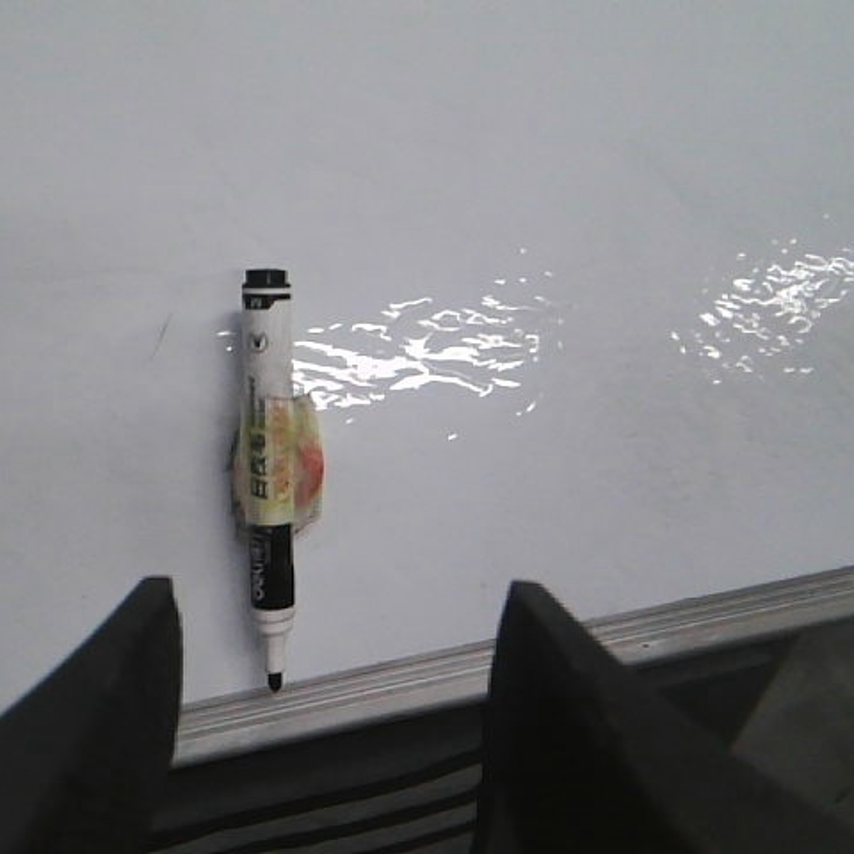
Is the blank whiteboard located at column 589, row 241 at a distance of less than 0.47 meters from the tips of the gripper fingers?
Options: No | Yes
Yes
